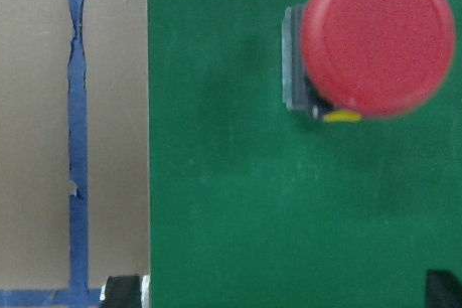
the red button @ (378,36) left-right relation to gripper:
right
